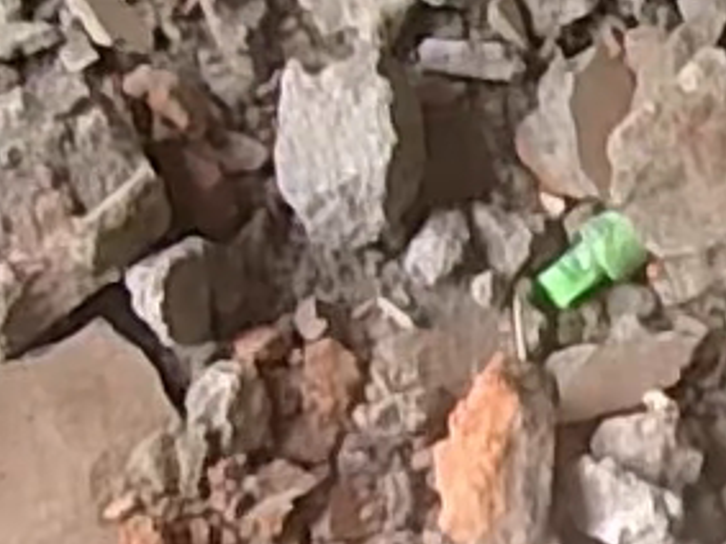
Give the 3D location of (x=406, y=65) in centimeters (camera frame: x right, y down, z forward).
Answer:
(1.4, -6.4, 46.7)

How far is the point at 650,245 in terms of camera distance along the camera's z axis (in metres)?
0.447

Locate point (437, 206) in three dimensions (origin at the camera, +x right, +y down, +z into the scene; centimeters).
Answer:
(2.3, -2.0, 46.3)

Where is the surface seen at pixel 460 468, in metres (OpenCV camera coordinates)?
(0.027, 0.054, 0.422)

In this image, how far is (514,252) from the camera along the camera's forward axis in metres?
0.460

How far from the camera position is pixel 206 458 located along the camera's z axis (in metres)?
0.422

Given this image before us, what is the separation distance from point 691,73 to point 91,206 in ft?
0.567

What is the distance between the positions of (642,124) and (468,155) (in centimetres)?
6.1

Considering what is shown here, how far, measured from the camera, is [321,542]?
0.429 metres

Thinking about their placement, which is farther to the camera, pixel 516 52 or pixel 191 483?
pixel 516 52

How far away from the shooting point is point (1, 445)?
0.412 metres

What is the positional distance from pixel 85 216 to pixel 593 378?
0.496 ft

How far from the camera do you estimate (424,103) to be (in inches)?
18.32

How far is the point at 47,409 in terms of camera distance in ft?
1.381

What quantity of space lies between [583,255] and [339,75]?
9.1 cm

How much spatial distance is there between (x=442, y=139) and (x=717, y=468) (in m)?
0.130

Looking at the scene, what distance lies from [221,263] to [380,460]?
7.4 cm

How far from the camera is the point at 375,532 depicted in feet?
1.429

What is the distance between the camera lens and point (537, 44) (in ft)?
1.528
